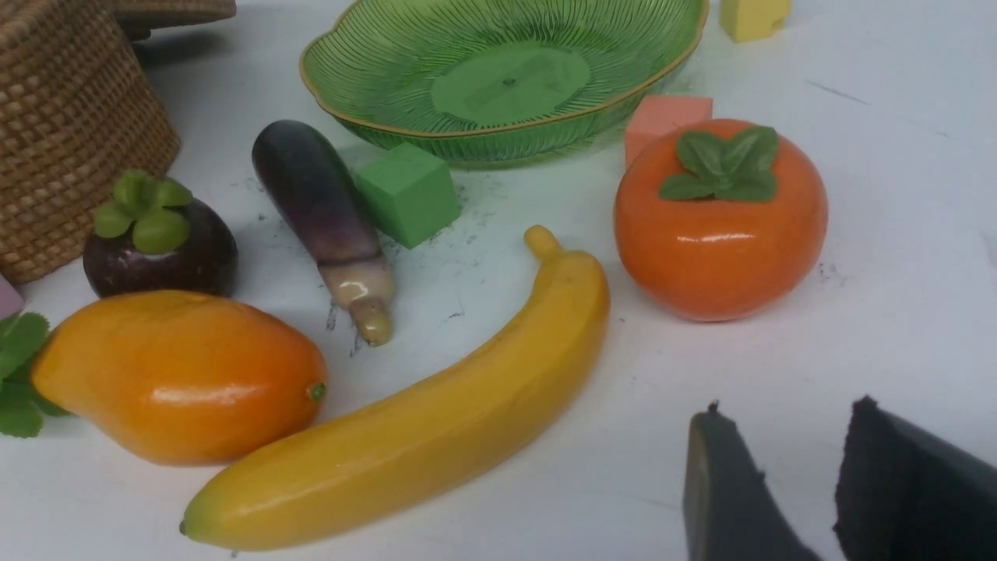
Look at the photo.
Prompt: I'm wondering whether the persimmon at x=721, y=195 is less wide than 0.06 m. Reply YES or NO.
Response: NO

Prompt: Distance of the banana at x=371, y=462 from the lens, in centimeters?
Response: Around 22.4 cm.

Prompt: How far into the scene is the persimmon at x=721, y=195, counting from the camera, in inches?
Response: Around 10.3 in.

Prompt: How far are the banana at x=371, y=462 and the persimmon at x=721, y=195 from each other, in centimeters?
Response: It's about 15.6 cm.

